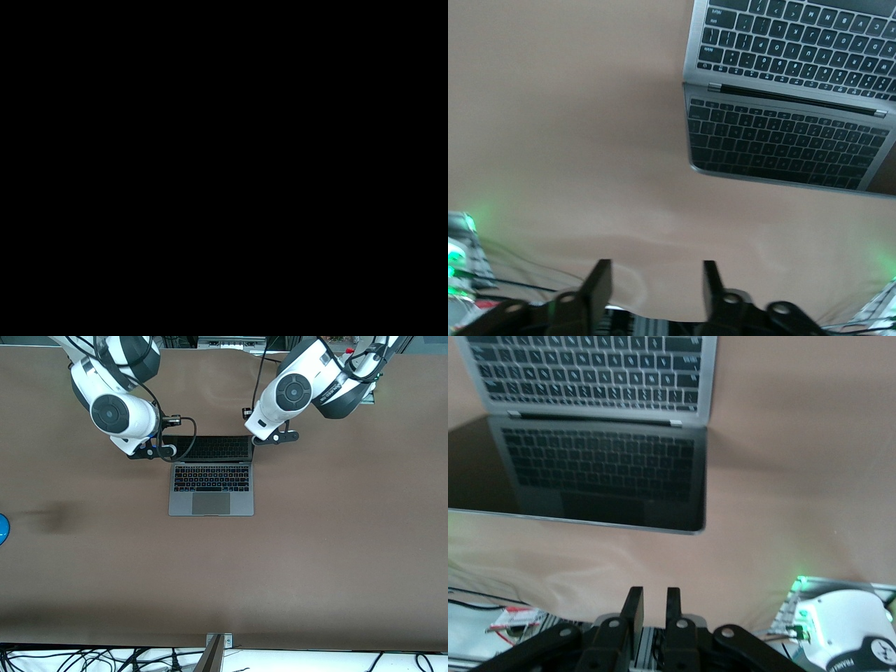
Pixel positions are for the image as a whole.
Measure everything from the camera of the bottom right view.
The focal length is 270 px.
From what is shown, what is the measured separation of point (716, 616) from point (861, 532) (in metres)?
0.36

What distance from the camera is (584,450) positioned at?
0.29 metres

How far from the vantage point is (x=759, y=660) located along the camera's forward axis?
0.09 meters

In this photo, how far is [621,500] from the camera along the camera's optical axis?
0.725 feet

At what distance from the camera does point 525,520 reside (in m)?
0.50

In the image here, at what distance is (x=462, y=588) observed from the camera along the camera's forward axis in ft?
2.23

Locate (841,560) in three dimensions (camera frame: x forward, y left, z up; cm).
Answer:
(48.2, -30.0, -9.9)

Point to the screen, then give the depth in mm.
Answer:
(595, 475), 251 mm

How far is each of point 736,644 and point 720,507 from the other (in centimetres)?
33.9

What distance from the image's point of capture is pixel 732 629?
109 millimetres

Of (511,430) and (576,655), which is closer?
(576,655)

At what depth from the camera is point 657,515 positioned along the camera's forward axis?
0.20 metres

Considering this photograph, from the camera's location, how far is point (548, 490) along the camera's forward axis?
0.23 metres

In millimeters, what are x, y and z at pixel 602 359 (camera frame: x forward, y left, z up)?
(308, 82, 167)

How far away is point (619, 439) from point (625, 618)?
0.23 m

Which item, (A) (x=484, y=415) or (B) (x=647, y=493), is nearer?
(B) (x=647, y=493)

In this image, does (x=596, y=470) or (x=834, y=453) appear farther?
(x=834, y=453)

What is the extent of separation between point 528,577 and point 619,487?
19.93 inches
